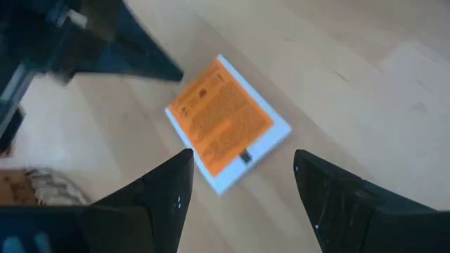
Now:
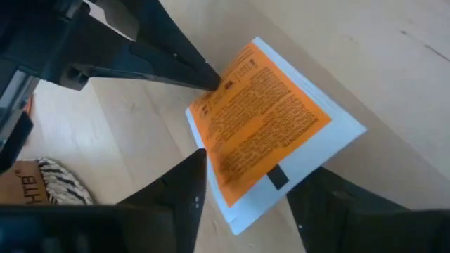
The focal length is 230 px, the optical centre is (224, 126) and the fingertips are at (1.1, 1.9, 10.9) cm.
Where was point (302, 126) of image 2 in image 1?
[258, 126]
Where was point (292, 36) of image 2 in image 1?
[245, 55]
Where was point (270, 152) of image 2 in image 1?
[239, 141]
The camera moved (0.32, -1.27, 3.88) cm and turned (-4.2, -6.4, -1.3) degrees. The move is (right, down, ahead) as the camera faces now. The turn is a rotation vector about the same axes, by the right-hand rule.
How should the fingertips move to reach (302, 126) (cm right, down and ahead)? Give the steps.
Match in image 1: (258, 126)
Lens distortion: small
Without the rotation = (258, 126) rotated by (4.2, 6.4, 1.3) degrees = (285, 110)
Parallax in x = 285 - 302 = -17 px
Pixels from centre = 285 - 224 = 61 px
Depth = (focal length * move right - pixels from centre * move ahead) / parallax = (230 * 0.32 - 61 * 3.88) / (-17) = (73.6 - 236.68) / (-17) = -163.08 / (-17) = 9.6 cm
Right of the camera = (x - centre x) * depth / focal length = (302 - 224) * 9.6 / 230 = 3.3 cm
Down from the camera = (y - centre y) * depth / focal length = (126 - 126) * 9.6 / 230 = 0.0 cm
Offset = (right, down, depth) - fingertips = (3.3, 0.0, 9.6) - (1.1, 1.9, 10.9) = (2.2, -1.9, -1.3) cm
Between the fingers? no
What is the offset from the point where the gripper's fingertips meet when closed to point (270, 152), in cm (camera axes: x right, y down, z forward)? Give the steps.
Match in image 1: (239, 141)
Lens distortion: small
Without the rotation = (239, 141) rotated by (4.2, 6.4, 1.3) degrees = (265, 125)
Parallax in y = 125 - 152 = -27 px
Pixels from centre = 125 - 126 = -1 px
Depth = (focal length * move down - pixels from centre * move ahead) / parallax = (230 * (-1.27) - (-1) * 3.88) / (-27) = (-292.1 - (-3.88)) / (-27) = -288.22 / (-27) = 10.7 cm
Right of the camera = (x - centre x) * depth / focal length = (270 - 224) * 10.7 / 230 = 2.1 cm
Down from the camera = (y - centre y) * depth / focal length = (152 - 126) * 10.7 / 230 = 1.2 cm
Offset = (right, down, depth) - fingertips = (2.1, 1.2, 10.7) - (1.1, 1.9, 10.9) = (1.0, -0.7, -0.2) cm
Between the fingers? yes
